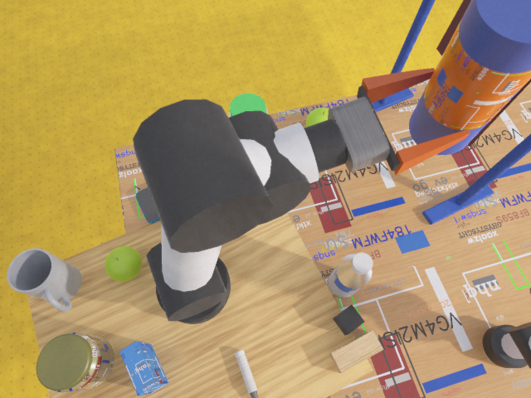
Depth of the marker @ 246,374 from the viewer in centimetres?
61.3 cm
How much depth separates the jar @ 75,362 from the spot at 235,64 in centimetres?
146.2 cm
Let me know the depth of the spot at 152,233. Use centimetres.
72.9 cm
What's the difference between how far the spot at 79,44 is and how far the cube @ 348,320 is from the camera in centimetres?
141.5 cm
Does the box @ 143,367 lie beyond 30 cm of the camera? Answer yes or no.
yes
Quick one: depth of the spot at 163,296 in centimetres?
56.1 cm
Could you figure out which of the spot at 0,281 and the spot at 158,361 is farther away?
the spot at 0,281
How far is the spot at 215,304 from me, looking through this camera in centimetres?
62.4 cm
